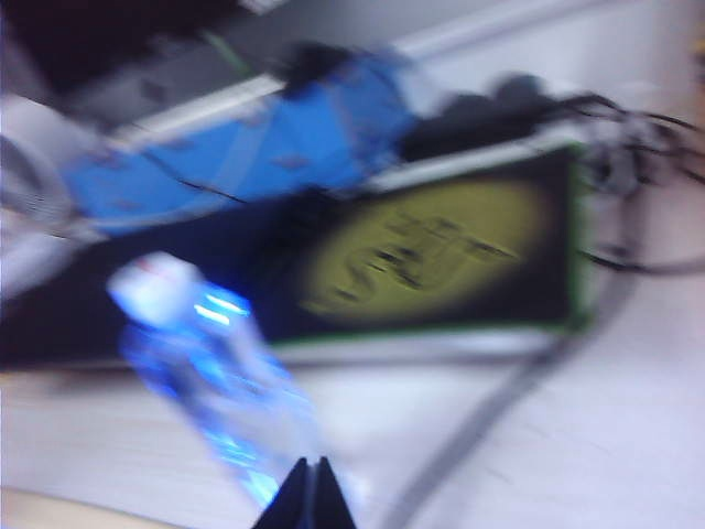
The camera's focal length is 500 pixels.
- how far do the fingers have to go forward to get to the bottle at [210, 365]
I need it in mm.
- 111 mm
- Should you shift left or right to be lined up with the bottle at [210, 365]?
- left
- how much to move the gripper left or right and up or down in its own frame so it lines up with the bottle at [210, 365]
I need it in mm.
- 62 mm left; 81 mm down
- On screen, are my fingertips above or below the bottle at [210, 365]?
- below
